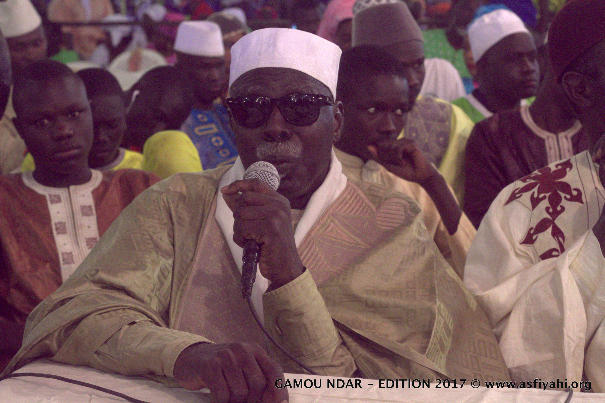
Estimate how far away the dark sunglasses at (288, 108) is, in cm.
198.0
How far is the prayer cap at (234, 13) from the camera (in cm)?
680.0
